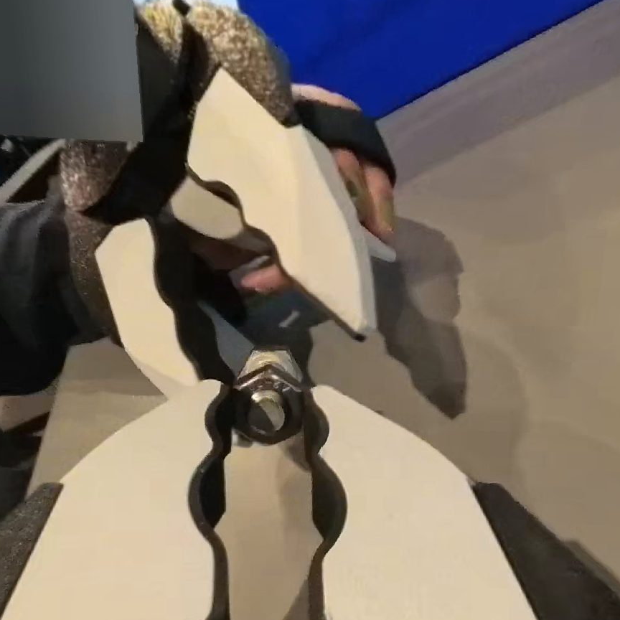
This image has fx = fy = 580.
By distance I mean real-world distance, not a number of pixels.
Prompt: What's the distance between pixel (241, 259) and pixel (425, 80)? Answer in a sentence.
Response: distance from pixel (241, 259) to pixel (425, 80) is roughly 200 millimetres

Prompt: In this picture, how far from the camera is pixel (590, 430)? Answer in a sentence.
Response: Pixel (590, 430) lies at roughly 171 millimetres from the camera.

Prompt: Depth of pixel (578, 507) from the viewer? Answer in a sentence.
Response: In this image, the depth of pixel (578, 507) is roughly 155 millimetres.

